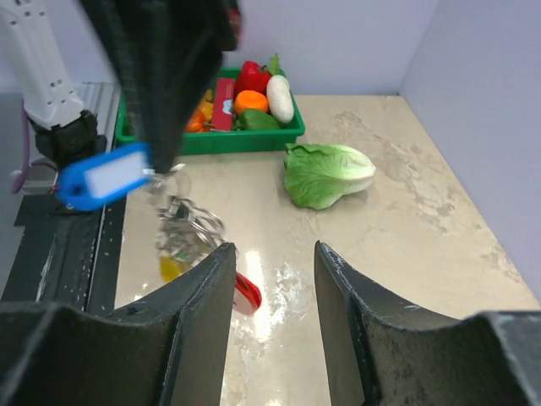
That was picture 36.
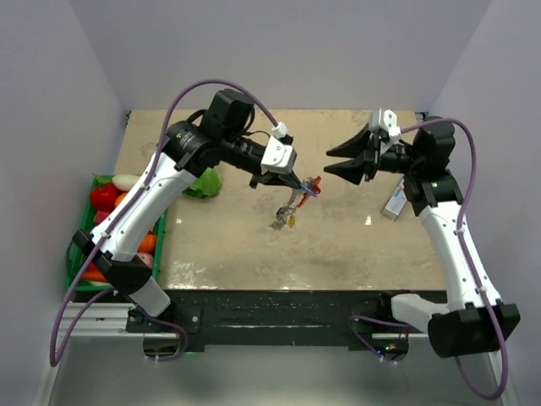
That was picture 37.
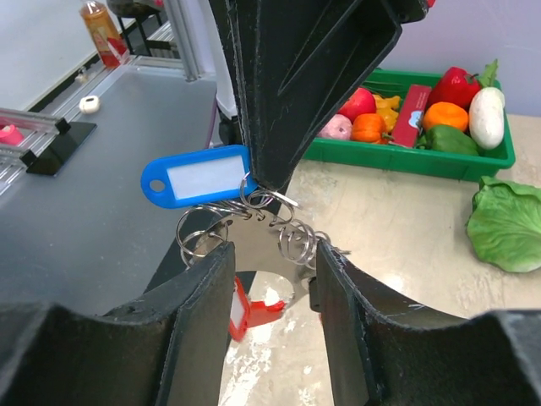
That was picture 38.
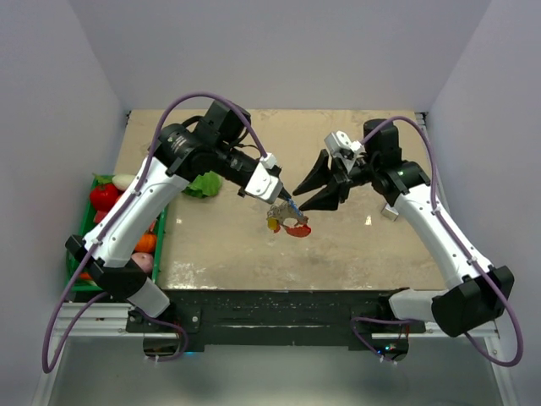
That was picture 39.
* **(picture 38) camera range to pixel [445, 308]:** 0.450 metres.
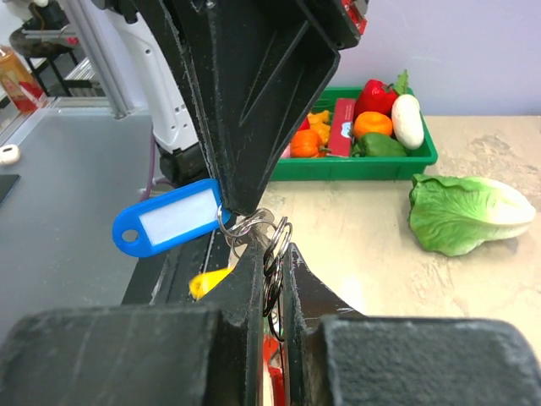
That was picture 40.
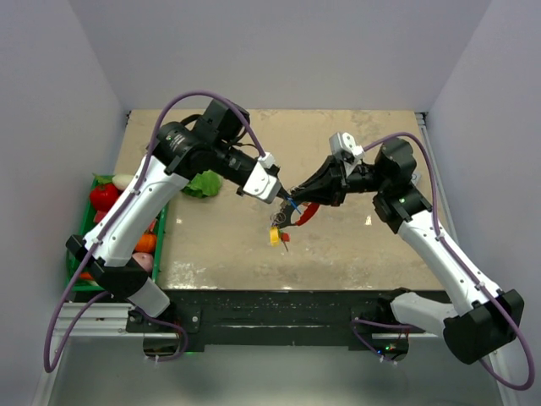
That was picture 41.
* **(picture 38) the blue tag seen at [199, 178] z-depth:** 0.133 metres.
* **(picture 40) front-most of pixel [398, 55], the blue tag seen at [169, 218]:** The blue tag seen at [169, 218].
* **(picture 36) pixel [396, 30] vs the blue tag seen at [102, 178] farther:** Pixel [396, 30].
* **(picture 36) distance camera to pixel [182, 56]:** 0.171 metres.
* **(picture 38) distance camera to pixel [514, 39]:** 0.599 metres.
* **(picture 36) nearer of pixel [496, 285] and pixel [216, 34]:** Pixel [216, 34].
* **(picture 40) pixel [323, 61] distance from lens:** 0.141 metres.
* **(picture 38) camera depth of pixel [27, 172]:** 0.681 metres.
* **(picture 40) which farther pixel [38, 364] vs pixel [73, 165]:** Pixel [73, 165].
